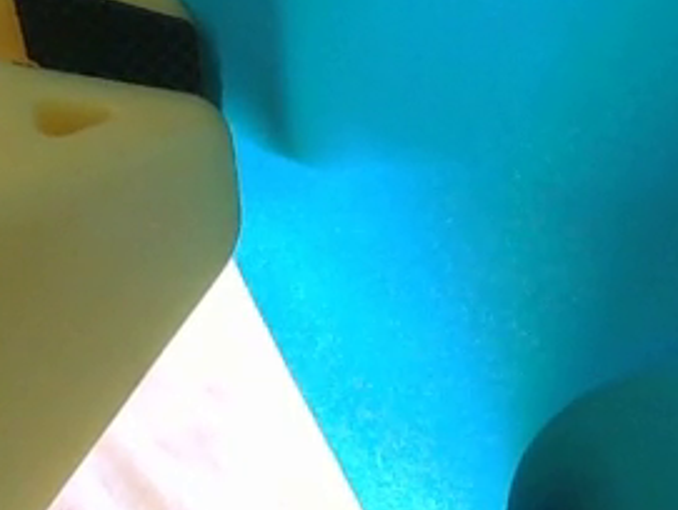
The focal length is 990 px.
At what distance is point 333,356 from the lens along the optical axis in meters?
0.10

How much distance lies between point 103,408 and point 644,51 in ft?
0.16

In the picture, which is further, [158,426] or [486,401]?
[158,426]

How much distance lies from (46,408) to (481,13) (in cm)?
4.1

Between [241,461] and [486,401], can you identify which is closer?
[486,401]

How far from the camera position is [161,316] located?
0.08 meters

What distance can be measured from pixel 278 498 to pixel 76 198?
72 millimetres

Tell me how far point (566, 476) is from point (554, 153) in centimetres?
3.0

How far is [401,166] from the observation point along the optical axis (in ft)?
0.27

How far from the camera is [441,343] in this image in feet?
0.29

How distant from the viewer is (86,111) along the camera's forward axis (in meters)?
0.08

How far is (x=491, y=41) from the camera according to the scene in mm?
67

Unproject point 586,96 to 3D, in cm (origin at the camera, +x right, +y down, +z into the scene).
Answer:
(1.6, -1.1, 6.3)

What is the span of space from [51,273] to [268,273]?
4.0cm

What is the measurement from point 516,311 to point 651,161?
0.02 m

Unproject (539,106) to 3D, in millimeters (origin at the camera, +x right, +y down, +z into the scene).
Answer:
(14, -10, 67)

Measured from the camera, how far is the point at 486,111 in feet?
0.23

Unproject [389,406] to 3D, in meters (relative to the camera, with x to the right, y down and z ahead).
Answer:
(0.005, 0.015, 0.102)

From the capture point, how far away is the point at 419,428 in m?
0.10

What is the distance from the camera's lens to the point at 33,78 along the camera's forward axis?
0.08 m
